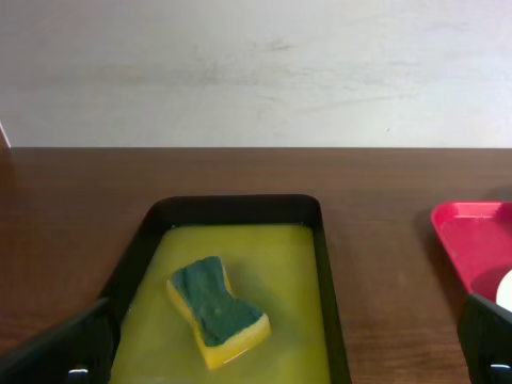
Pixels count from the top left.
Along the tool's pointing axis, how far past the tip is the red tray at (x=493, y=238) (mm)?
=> 260 mm.
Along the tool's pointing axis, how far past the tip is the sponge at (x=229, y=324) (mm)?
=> 121 mm.
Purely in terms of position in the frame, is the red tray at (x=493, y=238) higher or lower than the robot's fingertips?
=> Higher.
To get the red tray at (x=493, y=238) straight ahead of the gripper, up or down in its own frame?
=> Down.
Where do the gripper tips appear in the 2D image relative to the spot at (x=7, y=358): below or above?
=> Above.
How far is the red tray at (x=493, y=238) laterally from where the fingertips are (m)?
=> 0.230 m to the right.
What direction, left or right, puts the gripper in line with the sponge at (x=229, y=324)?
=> Left.
